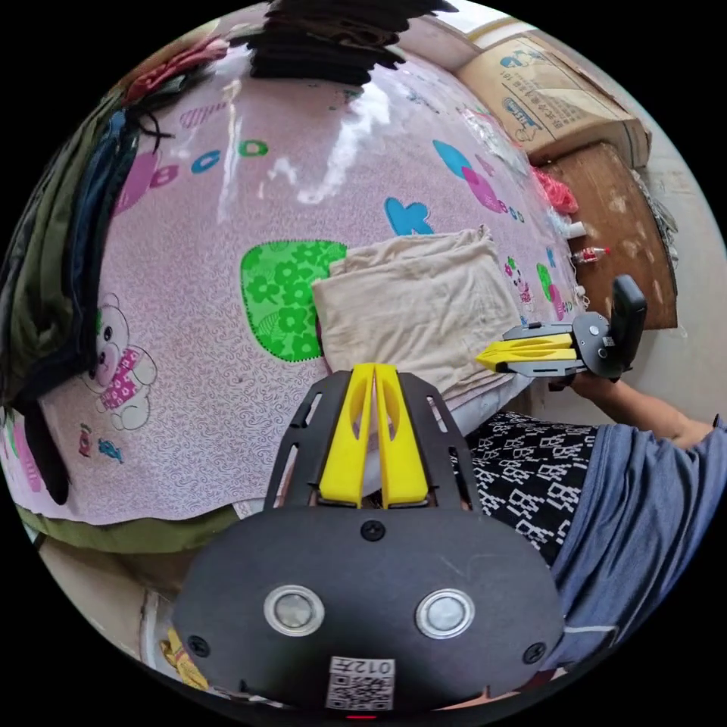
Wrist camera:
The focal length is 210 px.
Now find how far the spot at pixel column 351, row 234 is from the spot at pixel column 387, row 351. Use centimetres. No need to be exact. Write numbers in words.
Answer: Thirteen centimetres
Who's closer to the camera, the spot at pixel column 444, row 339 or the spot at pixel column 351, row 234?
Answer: The spot at pixel column 351, row 234
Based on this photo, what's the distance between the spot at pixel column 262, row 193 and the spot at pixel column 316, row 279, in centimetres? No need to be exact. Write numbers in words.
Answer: Twelve centimetres
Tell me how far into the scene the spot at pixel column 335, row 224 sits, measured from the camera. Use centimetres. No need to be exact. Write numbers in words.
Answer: Twenty centimetres
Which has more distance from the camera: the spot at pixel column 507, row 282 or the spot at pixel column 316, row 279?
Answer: The spot at pixel column 507, row 282
